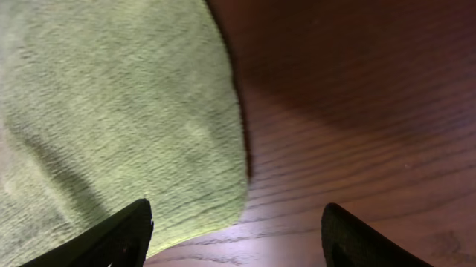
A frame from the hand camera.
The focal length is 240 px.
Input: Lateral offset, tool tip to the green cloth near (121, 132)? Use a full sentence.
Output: I need to move sideways to line up with the green cloth, and the move is 72 millimetres left.
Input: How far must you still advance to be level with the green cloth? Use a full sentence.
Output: The fingertips would draw even with the green cloth after a forward move of 66 millimetres.
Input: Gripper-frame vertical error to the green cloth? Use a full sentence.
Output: The up/down move of the end effector in its own frame that lines it up with the green cloth is 8 millimetres up.
